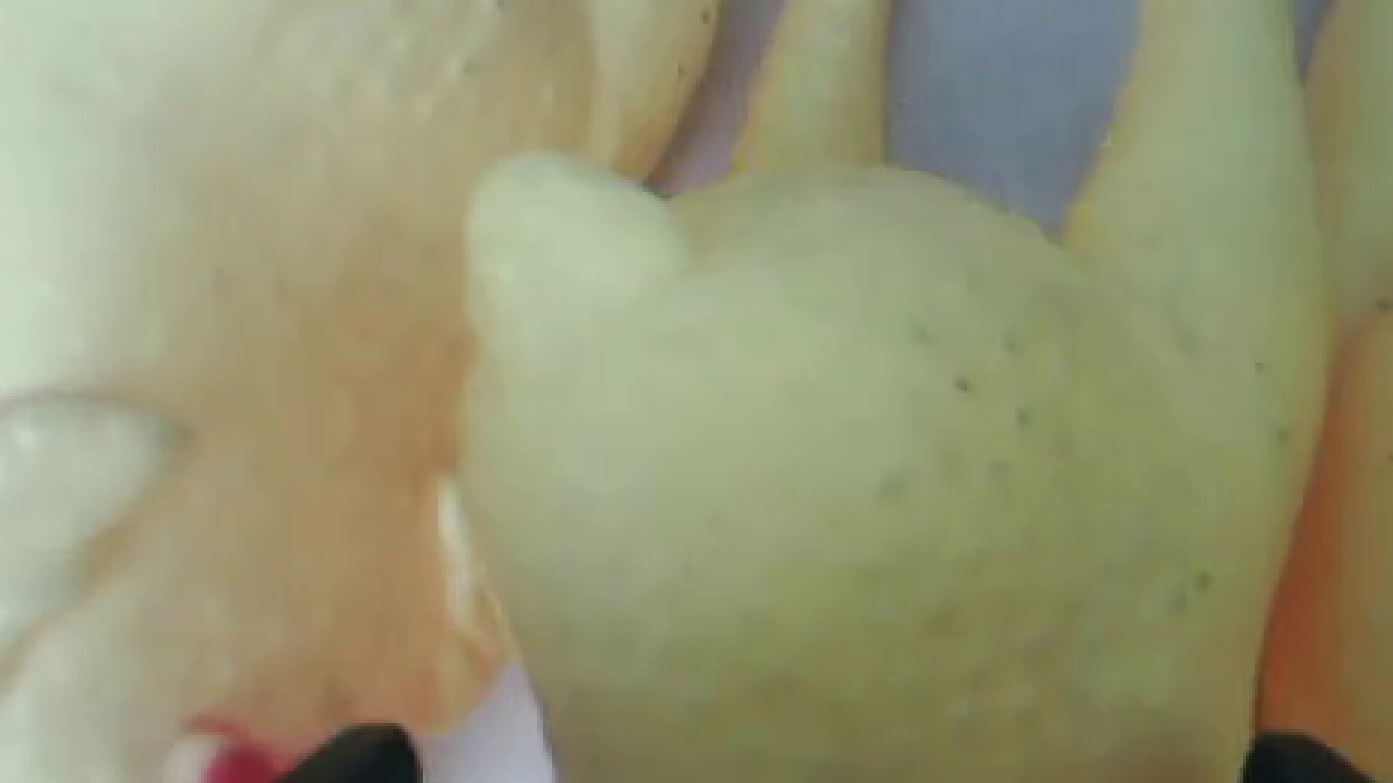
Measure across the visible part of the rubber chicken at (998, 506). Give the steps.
Actual span ≈ 7.6 cm
Opposite edges: (469, 506), (1298, 506)
Apparent span = 1298 − 469 = 829 px
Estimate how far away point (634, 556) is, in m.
0.120
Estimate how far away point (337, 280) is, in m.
0.144
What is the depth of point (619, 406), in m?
0.121
